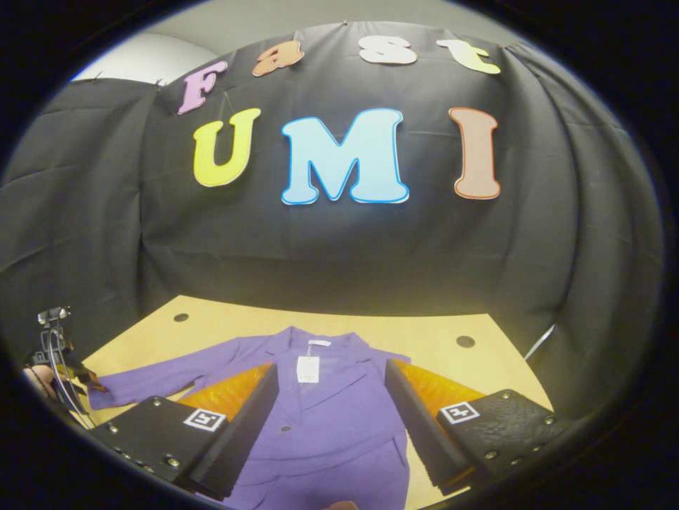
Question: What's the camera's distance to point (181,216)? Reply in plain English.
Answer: Point (181,216) has a depth from the camera of 68.5 cm.

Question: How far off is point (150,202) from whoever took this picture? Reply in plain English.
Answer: From where the picture was taken, point (150,202) is about 69.7 cm away.

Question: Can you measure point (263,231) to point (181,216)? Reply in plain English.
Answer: The direct distance between point (263,231) and point (181,216) works out to 36.6 cm.

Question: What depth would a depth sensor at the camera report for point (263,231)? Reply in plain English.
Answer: The distance between the camera and point (263,231) comes out to 65.2 cm.

